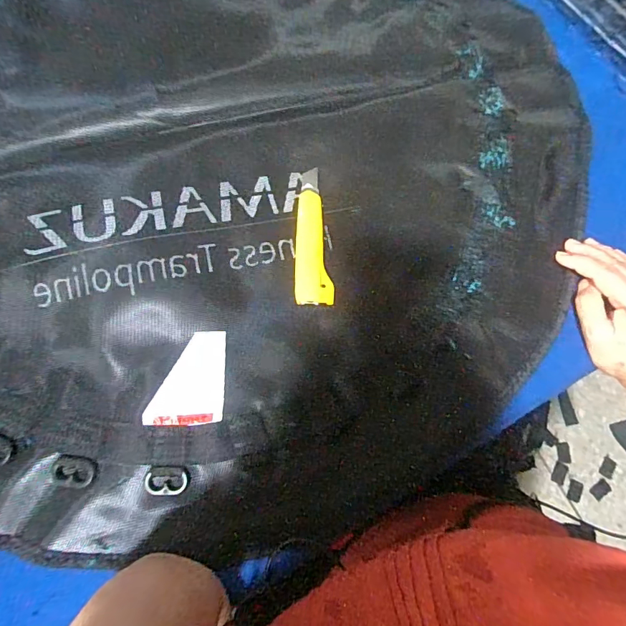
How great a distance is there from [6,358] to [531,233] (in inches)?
23.14

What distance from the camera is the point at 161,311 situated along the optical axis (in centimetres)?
44.9

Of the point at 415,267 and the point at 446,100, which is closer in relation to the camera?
the point at 415,267

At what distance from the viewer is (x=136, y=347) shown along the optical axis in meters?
0.446

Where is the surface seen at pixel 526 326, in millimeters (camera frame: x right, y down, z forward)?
(228, 15, 460)

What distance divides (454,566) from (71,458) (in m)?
0.342

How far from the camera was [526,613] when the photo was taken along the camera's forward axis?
0.747 feet

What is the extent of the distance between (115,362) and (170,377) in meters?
0.064

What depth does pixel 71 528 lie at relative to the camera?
1.291 feet

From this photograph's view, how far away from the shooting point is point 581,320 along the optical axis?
448 millimetres

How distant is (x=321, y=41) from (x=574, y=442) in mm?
1125

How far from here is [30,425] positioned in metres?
0.414

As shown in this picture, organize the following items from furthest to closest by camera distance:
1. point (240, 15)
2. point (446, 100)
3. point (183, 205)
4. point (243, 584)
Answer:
point (240, 15) > point (446, 100) > point (183, 205) > point (243, 584)

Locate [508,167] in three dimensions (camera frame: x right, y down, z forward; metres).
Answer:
(0.231, -0.172, 0.509)

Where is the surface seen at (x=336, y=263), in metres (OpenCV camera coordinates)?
(0.025, -0.054, 0.470)

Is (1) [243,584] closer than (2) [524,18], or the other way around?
(1) [243,584]

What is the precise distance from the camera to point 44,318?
0.441 meters

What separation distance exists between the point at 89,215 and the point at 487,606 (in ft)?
1.573

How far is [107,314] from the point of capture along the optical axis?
444 mm

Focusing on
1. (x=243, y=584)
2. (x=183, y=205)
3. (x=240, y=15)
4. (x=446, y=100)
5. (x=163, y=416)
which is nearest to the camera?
(x=243, y=584)

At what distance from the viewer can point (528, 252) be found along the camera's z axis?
0.486 metres

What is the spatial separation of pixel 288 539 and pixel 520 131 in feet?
1.726

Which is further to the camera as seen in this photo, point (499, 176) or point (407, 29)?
point (407, 29)
